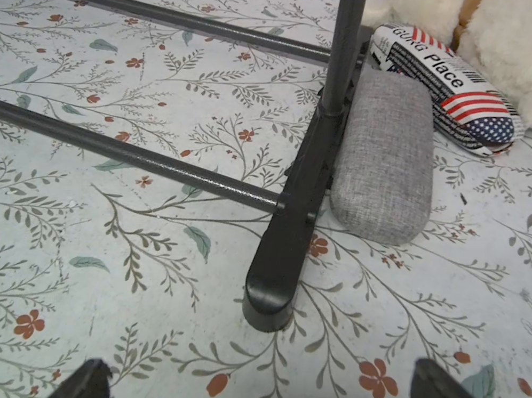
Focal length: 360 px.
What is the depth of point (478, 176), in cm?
27.9
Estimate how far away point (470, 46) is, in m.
0.329
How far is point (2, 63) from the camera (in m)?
0.335
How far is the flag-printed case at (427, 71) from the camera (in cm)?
31.5
